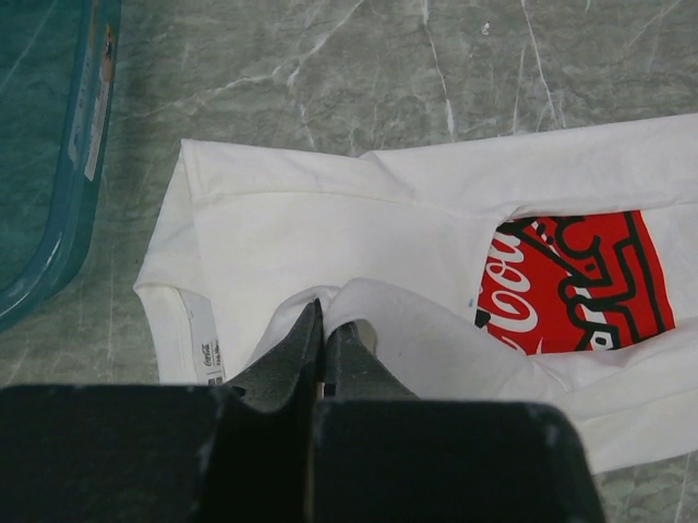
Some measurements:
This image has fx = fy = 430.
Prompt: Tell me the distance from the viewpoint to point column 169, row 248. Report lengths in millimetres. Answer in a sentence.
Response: Looking through the camera, point column 169, row 248 is about 328 mm away.

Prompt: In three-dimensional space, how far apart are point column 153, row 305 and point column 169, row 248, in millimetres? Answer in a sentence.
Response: The distance separating point column 153, row 305 and point column 169, row 248 is roughly 45 mm.

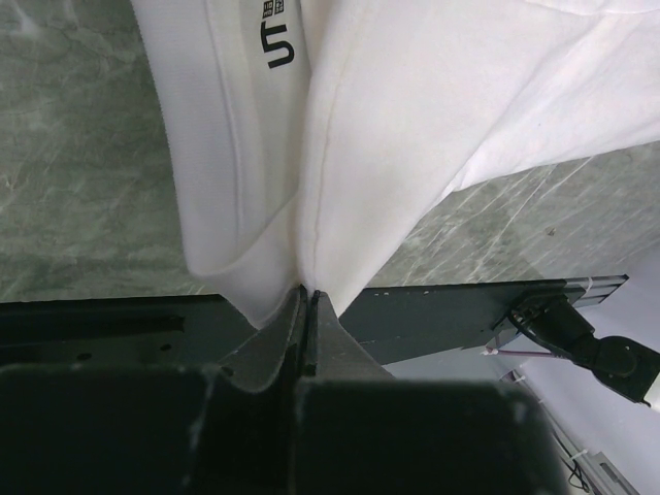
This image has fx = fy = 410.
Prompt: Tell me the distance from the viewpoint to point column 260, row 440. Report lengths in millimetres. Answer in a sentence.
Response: Looking through the camera, point column 260, row 440 is about 55 mm away.

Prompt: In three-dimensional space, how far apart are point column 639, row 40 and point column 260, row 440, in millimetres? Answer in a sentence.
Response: The distance separating point column 639, row 40 and point column 260, row 440 is roughly 297 mm.

